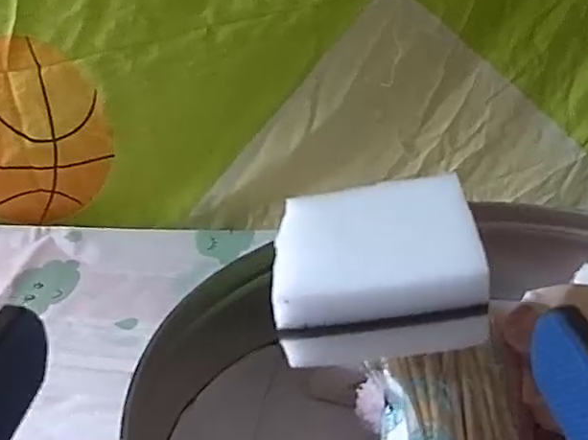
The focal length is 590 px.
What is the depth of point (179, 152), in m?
0.394
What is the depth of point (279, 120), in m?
0.389
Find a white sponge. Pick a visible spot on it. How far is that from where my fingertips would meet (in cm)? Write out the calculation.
Where the fingertips would meet: at (285, 297), depth ≈ 13.1 cm
White sponge: at (381, 269), depth ≈ 14.8 cm
Forward = object depth - fingertip depth = 14.8 - 13.1 = 1.7 cm
Right of the fingertips ≈ 2.5 cm
Down from the fingertips ≈ -0.2 cm
Distance = sqrt(forward^2 + right^2 + down^2) = sqrt(1.7^2 + 2.5^2 + (-0.2)^2) = 3.0 cm
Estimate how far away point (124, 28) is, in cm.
34.7
